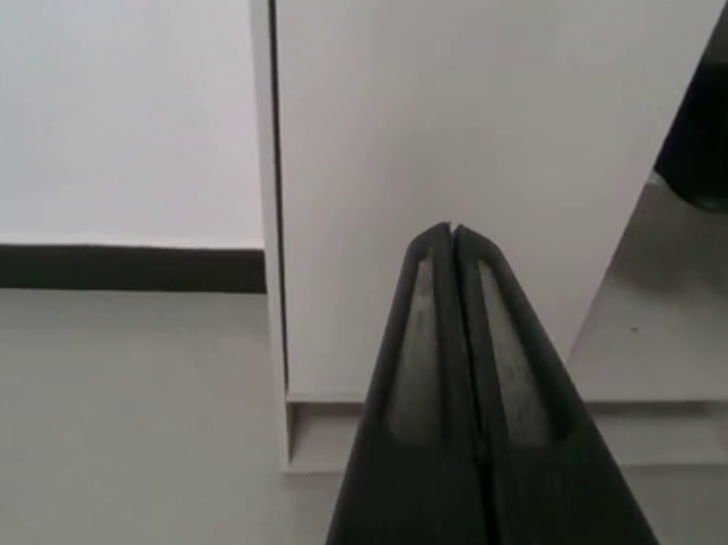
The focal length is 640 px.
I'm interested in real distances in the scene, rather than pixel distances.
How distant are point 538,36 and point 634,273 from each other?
43.9 centimetres

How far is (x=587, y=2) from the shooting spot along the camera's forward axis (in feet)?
1.04

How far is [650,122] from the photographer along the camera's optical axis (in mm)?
368

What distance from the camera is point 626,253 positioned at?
70.9 centimetres

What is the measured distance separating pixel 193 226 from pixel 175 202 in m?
0.04

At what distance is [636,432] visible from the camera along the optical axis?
0.69m

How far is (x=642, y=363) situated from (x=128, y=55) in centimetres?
57.1

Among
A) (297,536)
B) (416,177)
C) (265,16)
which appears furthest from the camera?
(297,536)

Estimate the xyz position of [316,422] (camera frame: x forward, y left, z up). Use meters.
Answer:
(0.667, 0.049, -0.155)

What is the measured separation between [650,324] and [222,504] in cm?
46.2

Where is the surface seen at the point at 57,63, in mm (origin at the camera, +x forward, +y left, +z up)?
(613, 286, 195)

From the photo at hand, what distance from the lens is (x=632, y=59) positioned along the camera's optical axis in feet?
1.11

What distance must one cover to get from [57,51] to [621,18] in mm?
507

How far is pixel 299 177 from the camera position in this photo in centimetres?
37.3

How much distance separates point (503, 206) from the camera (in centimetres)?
40.4

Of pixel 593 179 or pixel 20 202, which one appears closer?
pixel 593 179

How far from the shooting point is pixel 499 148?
1.223 ft

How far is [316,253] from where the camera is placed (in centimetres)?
41.5

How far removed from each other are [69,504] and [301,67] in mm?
494

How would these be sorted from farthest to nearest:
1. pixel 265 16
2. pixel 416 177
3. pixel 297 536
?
pixel 297 536, pixel 416 177, pixel 265 16

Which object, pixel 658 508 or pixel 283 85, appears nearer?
pixel 283 85

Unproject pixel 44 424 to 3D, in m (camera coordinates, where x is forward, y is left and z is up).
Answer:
(0.668, 0.325, -0.155)

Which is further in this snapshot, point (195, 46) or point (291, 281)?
point (195, 46)
